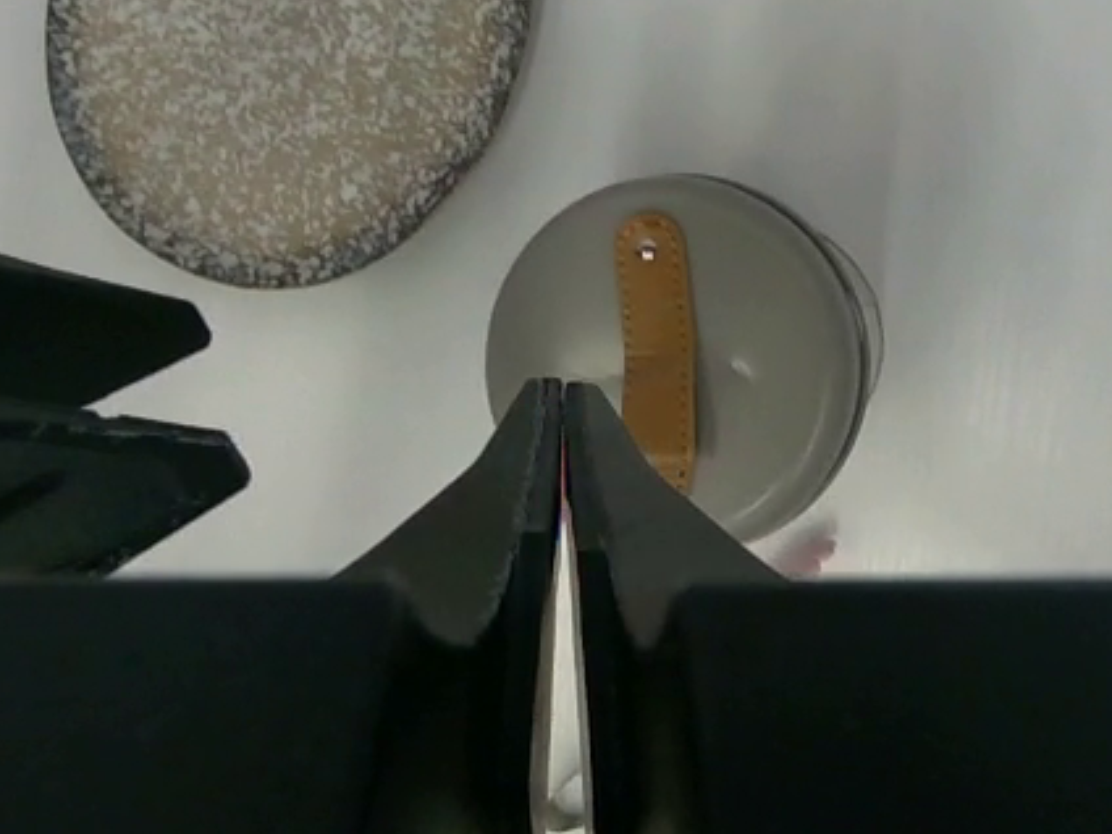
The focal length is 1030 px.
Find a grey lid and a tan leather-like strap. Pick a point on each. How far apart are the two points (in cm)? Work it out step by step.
Grey lid: at (785, 368), depth: about 26.6 cm
Tan leather-like strap: at (651, 258), depth: about 27.6 cm
Difference in the image plane: about 4.4 cm
Depth difference = 27.6 - 26.6 = 1.0 cm
Straight-line distance = sqrt(difference in the image plane^2 + depth difference^2) = sqrt(4.4^2 + 1.0^2) = 4.5 cm
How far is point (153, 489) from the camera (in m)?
0.205
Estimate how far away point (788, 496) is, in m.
0.264
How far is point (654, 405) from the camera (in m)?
0.271
